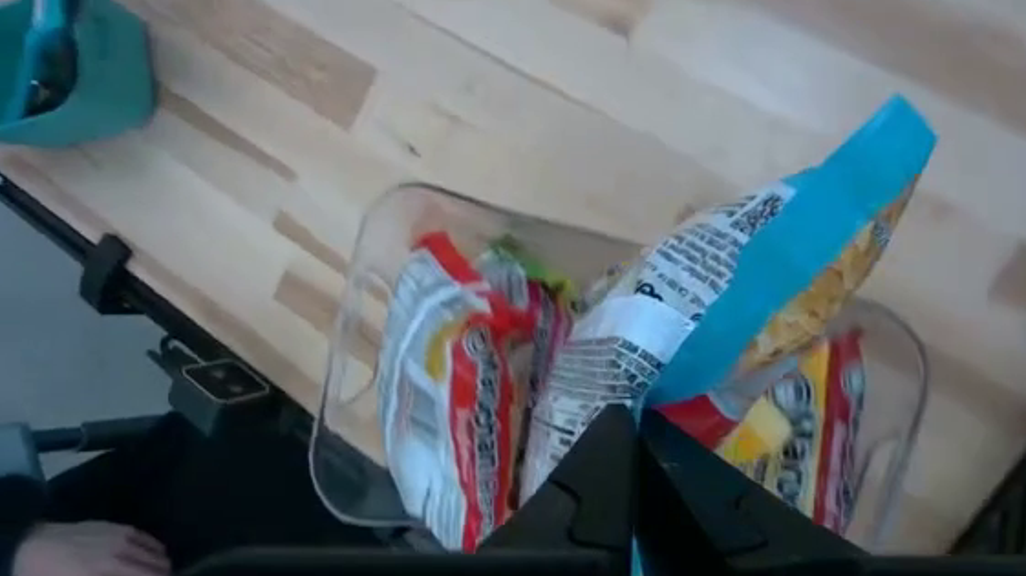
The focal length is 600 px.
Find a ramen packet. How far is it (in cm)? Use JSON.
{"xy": [478, 320], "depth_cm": 24.4}
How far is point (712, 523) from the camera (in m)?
0.06
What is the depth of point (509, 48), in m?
0.37
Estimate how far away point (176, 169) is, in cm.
45.3
